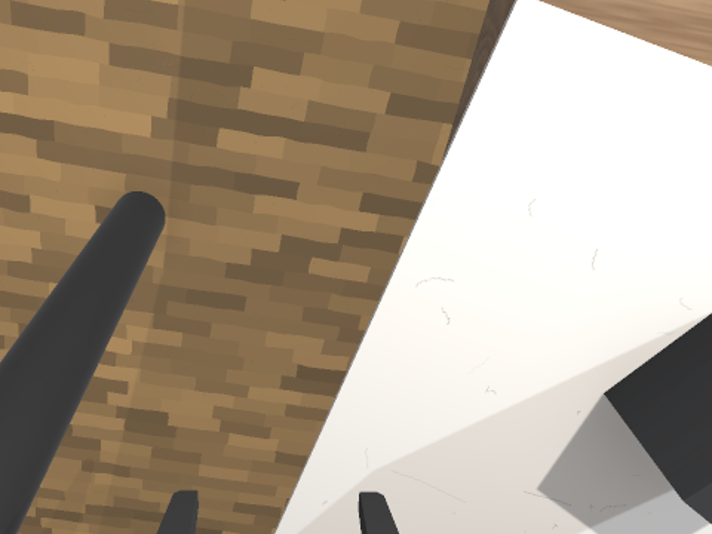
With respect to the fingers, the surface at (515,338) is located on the right.
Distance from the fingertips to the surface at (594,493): 0.168 m.
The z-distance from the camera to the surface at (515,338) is 0.222 m.
